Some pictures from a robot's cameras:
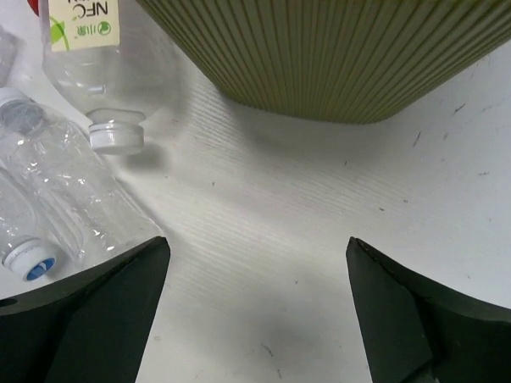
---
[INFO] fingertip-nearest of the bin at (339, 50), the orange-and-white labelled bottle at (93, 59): the bin
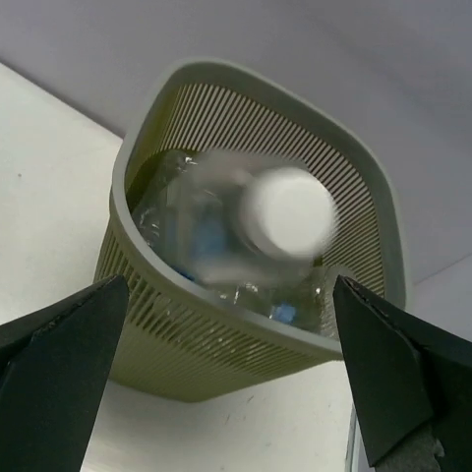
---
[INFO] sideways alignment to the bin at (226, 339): 8 mm left
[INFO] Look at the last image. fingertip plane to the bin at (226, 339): 39 mm
